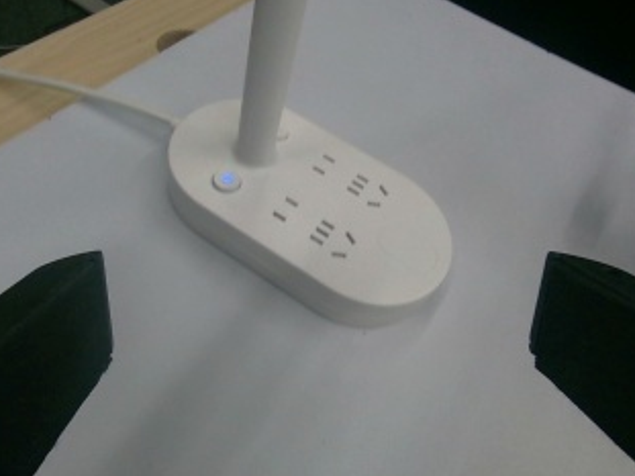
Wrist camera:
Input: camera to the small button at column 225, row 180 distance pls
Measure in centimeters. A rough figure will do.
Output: ~24 centimeters
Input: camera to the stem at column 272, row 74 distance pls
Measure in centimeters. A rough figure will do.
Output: ~21 centimeters
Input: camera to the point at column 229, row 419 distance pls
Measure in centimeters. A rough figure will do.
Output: ~21 centimeters
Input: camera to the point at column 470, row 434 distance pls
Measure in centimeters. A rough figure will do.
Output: ~23 centimeters
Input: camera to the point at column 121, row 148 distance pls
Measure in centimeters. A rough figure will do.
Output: ~28 centimeters
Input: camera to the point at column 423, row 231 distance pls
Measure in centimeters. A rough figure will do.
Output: ~26 centimeters
